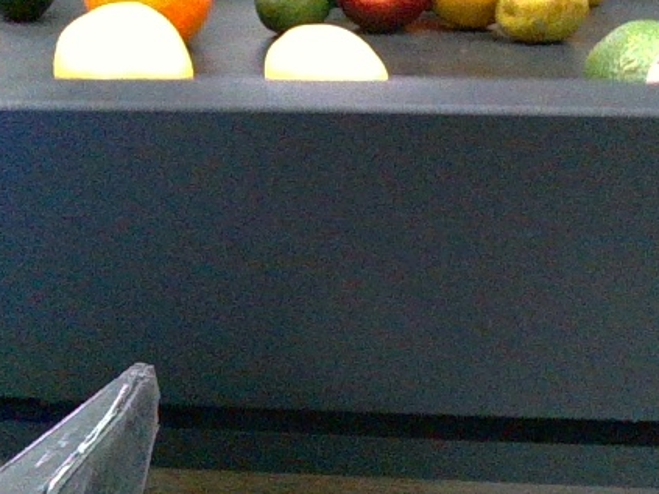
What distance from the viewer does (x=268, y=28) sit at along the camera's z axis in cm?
52.8

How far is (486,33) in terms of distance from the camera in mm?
540

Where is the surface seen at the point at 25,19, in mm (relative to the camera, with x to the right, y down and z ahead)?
(-280, -210, 580)

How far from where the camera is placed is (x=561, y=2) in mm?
494

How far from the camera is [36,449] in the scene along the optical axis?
0.254 feet

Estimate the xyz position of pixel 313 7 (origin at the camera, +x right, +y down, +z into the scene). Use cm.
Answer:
(-1.3, -19.7, 51.0)

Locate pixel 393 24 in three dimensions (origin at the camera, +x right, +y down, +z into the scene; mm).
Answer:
(55, -191, 528)

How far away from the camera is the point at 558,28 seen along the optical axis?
1.640ft

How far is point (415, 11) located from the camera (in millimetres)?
530

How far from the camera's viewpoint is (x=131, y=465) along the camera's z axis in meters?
0.09

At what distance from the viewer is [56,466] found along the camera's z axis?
7.4 centimetres

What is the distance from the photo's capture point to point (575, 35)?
20.70 inches
